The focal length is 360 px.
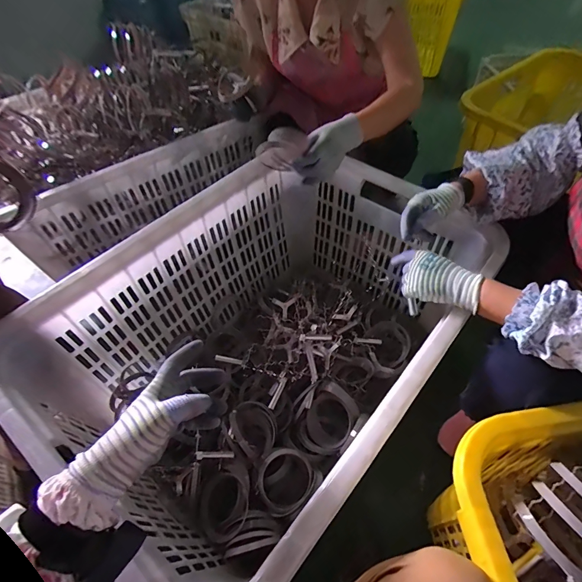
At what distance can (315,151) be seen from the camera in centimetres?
71.5

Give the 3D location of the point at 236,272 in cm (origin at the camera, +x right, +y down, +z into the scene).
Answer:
(-14.3, -4.6, 96.3)

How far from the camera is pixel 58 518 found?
1.040ft

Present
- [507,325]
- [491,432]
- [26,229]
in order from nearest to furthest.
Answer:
1. [491,432]
2. [507,325]
3. [26,229]

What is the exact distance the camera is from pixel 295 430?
0.80 meters

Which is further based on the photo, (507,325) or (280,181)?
(280,181)

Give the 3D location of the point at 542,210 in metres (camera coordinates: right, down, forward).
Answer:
(0.499, -0.159, 0.692)

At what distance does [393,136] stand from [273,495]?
2.968 ft

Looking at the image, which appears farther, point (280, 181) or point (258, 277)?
point (258, 277)

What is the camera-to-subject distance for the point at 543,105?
1268 mm

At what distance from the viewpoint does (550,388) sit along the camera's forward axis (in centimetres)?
45.7

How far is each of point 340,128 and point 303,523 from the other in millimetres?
677

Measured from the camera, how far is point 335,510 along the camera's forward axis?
0.41 meters

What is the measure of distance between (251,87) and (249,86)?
0.038 feet

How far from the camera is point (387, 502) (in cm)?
74.2

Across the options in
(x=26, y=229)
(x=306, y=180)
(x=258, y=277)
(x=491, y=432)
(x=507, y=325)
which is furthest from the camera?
(x=258, y=277)

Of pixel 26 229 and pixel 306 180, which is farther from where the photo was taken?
pixel 26 229

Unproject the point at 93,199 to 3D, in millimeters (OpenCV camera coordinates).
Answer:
(-457, -212, 868)

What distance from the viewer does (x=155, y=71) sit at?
101.3 centimetres

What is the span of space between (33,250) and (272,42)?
77.6cm

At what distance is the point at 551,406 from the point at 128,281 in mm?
729

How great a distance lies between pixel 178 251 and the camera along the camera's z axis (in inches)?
30.42

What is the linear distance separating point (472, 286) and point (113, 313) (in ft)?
2.17
